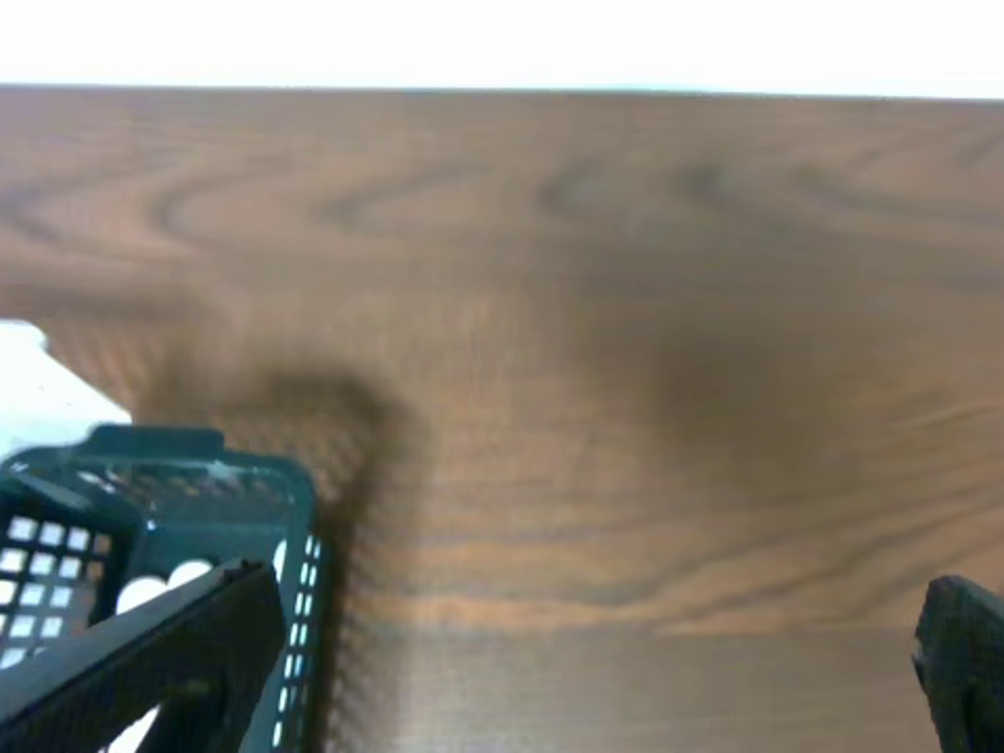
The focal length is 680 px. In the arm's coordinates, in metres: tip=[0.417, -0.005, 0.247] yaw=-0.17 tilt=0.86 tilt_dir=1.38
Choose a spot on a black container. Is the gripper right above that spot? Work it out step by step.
Black container: at (109, 509)
Where the gripper would land: (583, 665)
Gap right in the picture: about -0.221 m
Gap up in the picture: about 0.065 m
Picture right, in the arm's axes = (cos(yaw), sin(yaw)) = (cos(-0.17), sin(-0.17)) = (0.986, -0.169)
Picture up, in the arm's axes = (-sin(yaw), cos(yaw)) = (0.169, 0.986)
Move = gap right * picture right + gap up * picture up = -0.221 * (0.986, -0.169) + 0.065 * (0.169, 0.986) = (-0.207, 0.101) m
Target = tip + move = (0.417, -0.005) + (-0.207, 0.101) = (0.210, 0.096) m
Distance to move = sqrt((-0.207)^2 + 0.101^2) = 0.230 m
Lined up (within 0.02 m)? 0.230 >= 0.02, so no
